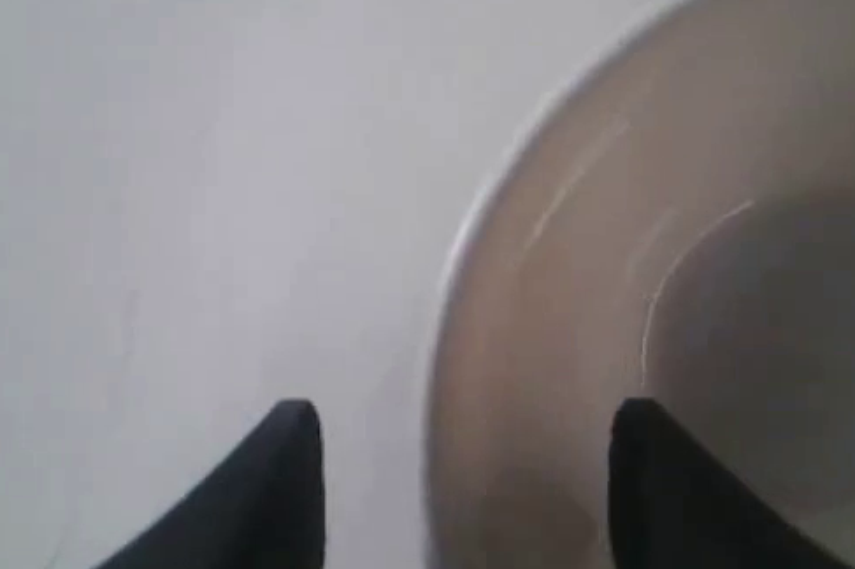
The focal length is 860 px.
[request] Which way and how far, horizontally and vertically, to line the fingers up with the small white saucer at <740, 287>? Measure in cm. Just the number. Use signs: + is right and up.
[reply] 4.6, 1.2
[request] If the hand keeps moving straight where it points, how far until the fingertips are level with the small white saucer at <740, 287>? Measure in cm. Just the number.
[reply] 3.2
